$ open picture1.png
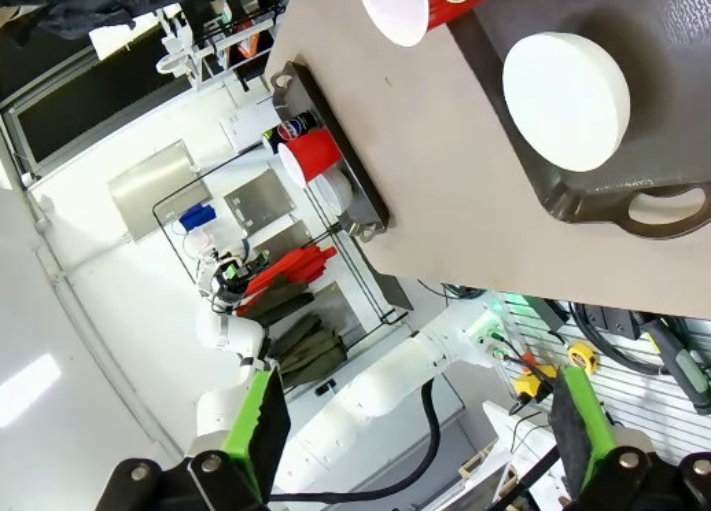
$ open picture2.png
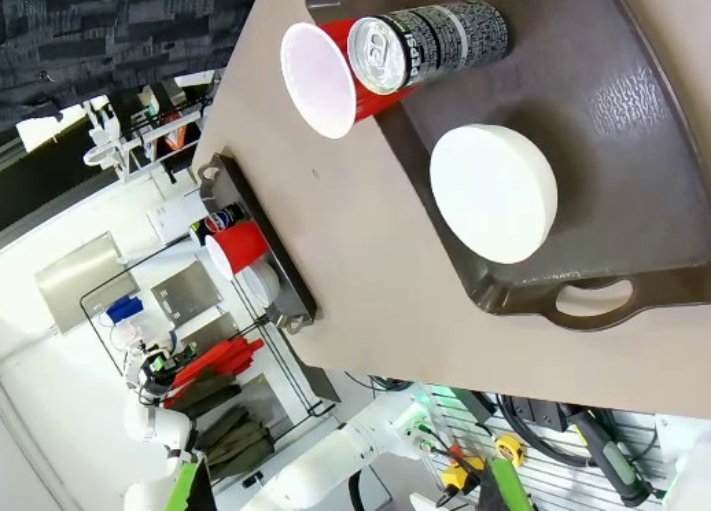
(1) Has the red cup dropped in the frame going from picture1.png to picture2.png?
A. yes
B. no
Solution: A
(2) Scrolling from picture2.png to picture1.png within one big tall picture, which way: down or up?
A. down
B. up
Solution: A
